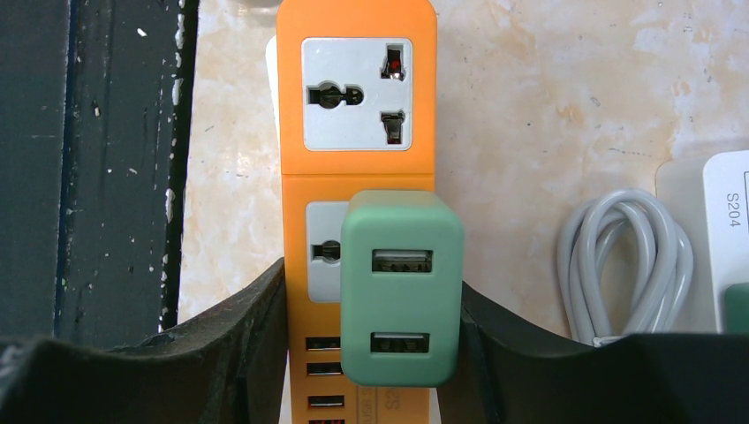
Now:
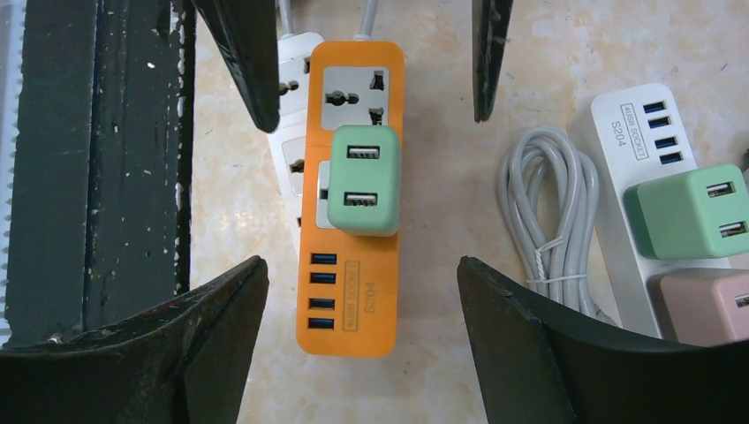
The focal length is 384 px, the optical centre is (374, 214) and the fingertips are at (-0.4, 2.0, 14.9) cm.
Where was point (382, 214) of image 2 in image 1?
[438, 372]
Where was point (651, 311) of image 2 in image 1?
out of view
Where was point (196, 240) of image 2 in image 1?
[188, 260]
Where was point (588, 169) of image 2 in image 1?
[682, 251]
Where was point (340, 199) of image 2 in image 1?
[364, 343]
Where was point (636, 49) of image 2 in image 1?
out of view
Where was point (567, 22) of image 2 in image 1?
[684, 35]
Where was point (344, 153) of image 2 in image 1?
[365, 261]
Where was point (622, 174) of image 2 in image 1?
[726, 265]
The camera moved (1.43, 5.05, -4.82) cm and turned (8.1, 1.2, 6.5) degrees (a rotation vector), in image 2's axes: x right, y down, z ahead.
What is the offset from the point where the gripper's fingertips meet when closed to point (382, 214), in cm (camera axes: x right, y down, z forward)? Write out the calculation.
Same point in image 1: (438, 372)
Lens distortion: small
Corrected for the turn = (438, 372) rotated by (-8.1, -1.2, -6.5) degrees = (456, 430)
Parallax in y = 430 − 214 = 216 px
Pixels from centre = 430 − 214 = 216 px
Depth = (focal length × move down − pixels from centre × move ahead) / parallax = (384 × 5.05 − 216 × (-4.82)) / 216 = (1939.2 − (-1041.12)) / 216 = 2980.32 / 216 = 13.8 cm
Right of the camera = (x − centre x) × depth / focal length = (382 − 374) × 13.8 / 384 = 0.3 cm
Down from the camera = (y − centre y) × depth / focal length = (214 − 214) × 13.8 / 384 = 0.0 cm
From the fingertips = (right, down, depth) − fingertips = (0.3, 0.0, 13.8) − (-0.4, 2.0, 14.9) = (0.7, -2.0, -1.1) cm
If I closed now, would that point be between the fingertips? no
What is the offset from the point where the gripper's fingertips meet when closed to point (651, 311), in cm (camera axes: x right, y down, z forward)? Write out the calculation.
Same point in image 1: out of view, so can't triangulate
Depth ≈ 20.5 cm
Right of the camera ≈ 15.0 cm
Down from the camera ≈ 5.2 cm
From the fingertips = (right, down, depth) − fingertips = (15.0, 5.2, 20.5) − (-0.4, 2.0, 14.9) = (15.4, 3.2, 5.6) cm
If I closed now, would that point be between the fingertips? no
